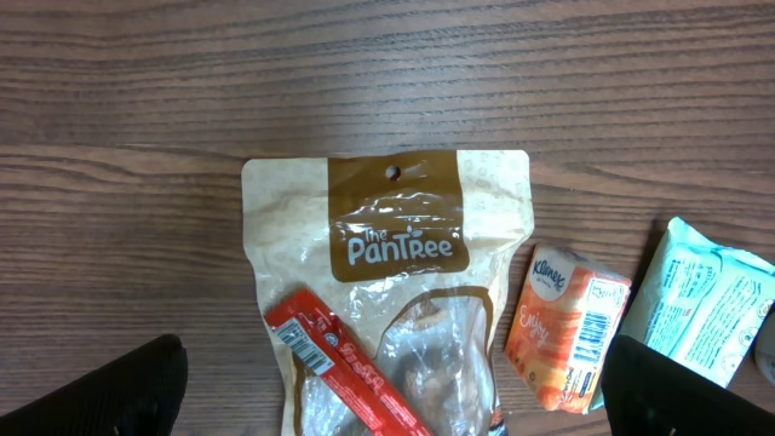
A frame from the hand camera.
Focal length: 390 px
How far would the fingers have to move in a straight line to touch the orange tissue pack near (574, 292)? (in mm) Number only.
132

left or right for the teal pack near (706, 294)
right

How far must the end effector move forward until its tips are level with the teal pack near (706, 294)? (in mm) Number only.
115

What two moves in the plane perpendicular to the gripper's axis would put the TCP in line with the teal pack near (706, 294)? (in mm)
right 186, down 68

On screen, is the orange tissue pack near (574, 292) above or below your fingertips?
above

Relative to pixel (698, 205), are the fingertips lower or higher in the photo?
lower

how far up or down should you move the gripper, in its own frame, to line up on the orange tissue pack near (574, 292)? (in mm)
down 44

